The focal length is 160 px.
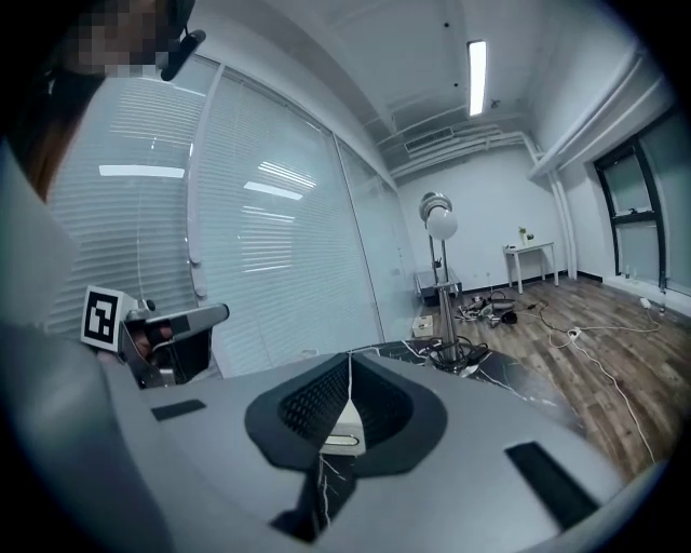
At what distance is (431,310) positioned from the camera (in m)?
2.752

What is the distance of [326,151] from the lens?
1152 mm

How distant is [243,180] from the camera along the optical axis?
560 mm

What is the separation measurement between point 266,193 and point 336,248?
51.4 centimetres

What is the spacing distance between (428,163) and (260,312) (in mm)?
3558

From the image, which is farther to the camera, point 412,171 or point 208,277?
point 412,171

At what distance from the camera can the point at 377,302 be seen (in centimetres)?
132.9

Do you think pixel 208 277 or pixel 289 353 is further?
pixel 289 353

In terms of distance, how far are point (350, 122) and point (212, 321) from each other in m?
2.652

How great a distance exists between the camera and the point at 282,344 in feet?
1.983

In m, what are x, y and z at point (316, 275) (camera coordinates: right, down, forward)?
(-0.177, 0.007, 0.840)

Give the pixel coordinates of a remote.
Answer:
(343,431)

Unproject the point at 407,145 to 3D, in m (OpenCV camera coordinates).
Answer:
(1.004, -2.293, 2.366)

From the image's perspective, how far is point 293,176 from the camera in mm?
804

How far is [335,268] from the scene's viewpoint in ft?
3.207

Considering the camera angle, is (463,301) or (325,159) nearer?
(325,159)

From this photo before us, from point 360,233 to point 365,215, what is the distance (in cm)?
29.4

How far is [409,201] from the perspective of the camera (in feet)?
10.435
